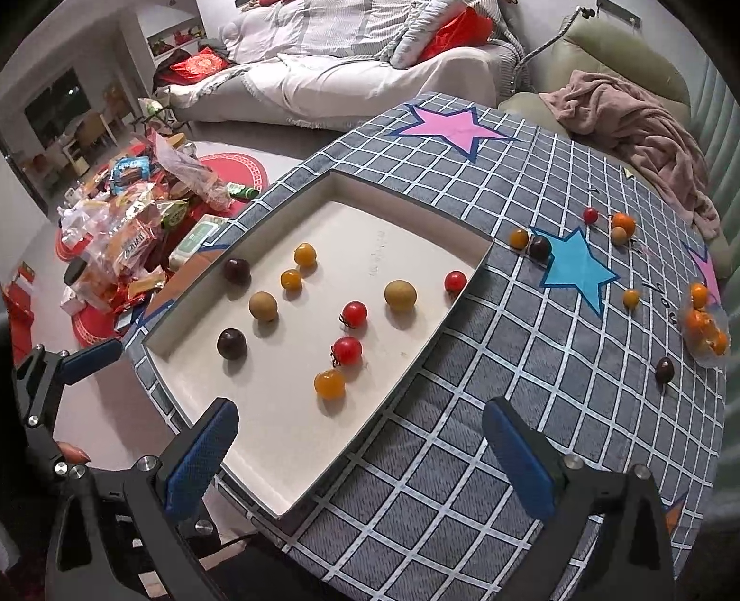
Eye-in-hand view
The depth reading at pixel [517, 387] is 0.215 meters.
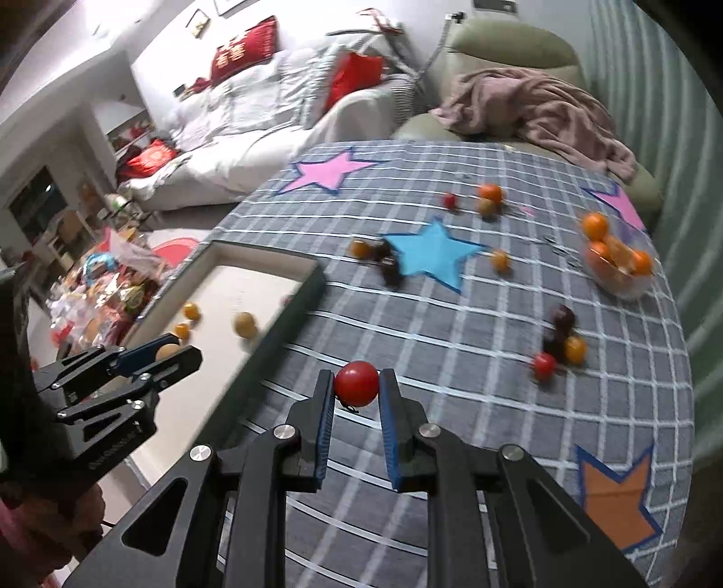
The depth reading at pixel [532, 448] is 0.162 meters.
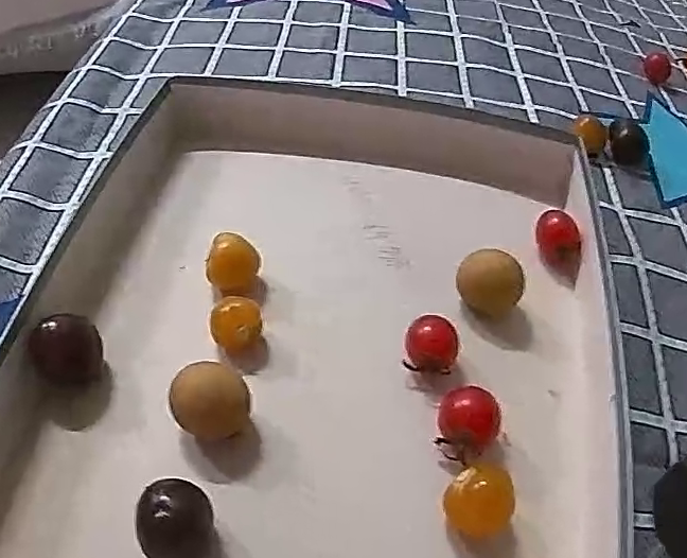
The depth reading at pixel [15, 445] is 0.205 meters.
